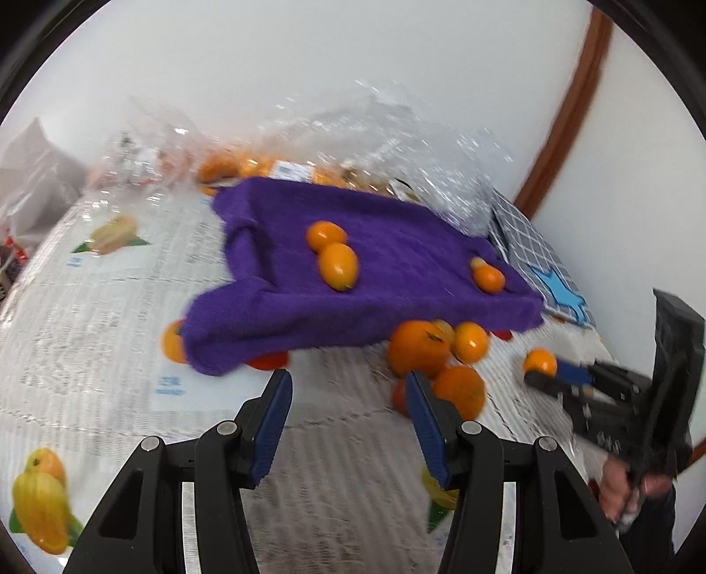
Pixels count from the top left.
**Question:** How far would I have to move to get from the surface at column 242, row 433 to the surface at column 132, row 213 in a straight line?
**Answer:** 28.0 cm

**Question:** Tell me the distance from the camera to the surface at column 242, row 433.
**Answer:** 7.2 cm

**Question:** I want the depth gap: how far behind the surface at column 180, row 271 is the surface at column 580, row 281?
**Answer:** 32.5 cm

